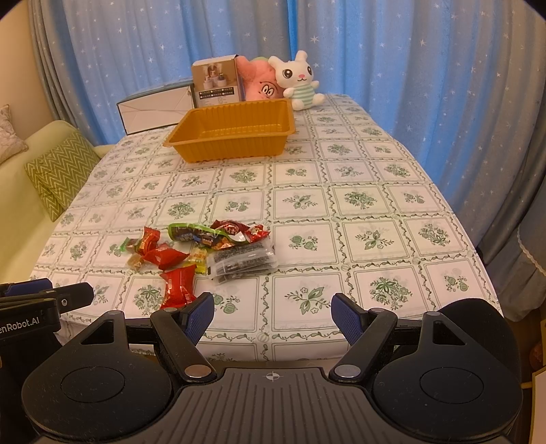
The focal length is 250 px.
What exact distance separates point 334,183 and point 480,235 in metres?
1.16

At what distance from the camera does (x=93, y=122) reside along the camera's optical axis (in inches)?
46.69

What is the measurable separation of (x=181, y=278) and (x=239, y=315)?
0.270ft

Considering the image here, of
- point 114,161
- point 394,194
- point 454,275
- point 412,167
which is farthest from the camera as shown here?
point 114,161

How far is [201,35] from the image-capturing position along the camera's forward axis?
79.4 centimetres

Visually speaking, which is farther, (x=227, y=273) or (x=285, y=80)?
(x=285, y=80)

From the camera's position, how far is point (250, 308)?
0.944 feet

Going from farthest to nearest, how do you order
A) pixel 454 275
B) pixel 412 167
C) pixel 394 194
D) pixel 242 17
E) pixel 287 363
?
pixel 242 17 > pixel 412 167 > pixel 394 194 > pixel 454 275 > pixel 287 363

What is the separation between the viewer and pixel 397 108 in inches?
33.60

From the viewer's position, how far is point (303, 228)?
0.37 metres

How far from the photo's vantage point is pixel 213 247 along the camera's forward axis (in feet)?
1.12

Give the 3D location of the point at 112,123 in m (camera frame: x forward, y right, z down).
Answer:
(1.181, -0.935, -0.660)

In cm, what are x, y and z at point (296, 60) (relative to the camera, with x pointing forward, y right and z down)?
(63.3, 7.2, -52.5)

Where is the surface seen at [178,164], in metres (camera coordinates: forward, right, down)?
(0.536, -0.210, -0.162)

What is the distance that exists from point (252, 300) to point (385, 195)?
284 mm

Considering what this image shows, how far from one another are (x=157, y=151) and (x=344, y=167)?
0.47 meters

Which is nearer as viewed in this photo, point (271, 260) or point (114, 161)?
point (271, 260)

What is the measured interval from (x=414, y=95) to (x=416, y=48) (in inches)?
7.85

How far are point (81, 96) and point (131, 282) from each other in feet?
4.90

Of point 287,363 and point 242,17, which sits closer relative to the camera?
point 287,363

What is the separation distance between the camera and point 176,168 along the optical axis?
0.53 m

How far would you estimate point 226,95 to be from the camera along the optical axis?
688 millimetres

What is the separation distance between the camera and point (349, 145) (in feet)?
1.75
